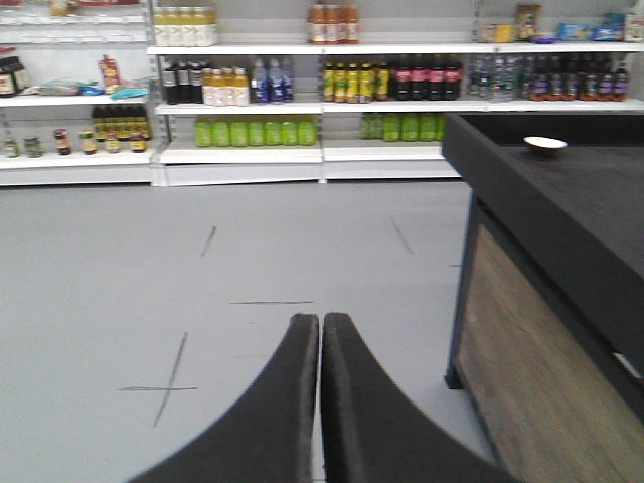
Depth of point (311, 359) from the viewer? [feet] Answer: 0.3
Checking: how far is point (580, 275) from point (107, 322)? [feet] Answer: 5.0
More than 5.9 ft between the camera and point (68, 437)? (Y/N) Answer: N
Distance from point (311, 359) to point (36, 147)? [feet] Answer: 10.4
